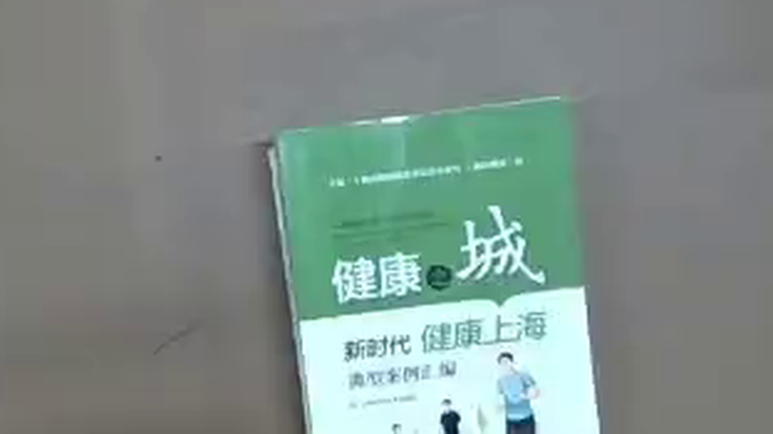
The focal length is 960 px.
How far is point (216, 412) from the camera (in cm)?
61.4
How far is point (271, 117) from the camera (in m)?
0.606
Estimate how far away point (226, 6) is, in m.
0.603
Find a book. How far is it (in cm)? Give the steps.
Position in the image: (434, 269)
Opposite edges: (294, 330), (582, 297)
Size in pixels = √((582 - 294)² + (330 - 297)²) = 290 px
True size ≈ 17.3 cm
Depth = focal length · true size / size in pixels = 960 · 17.3 / 290 = 57.3 cm
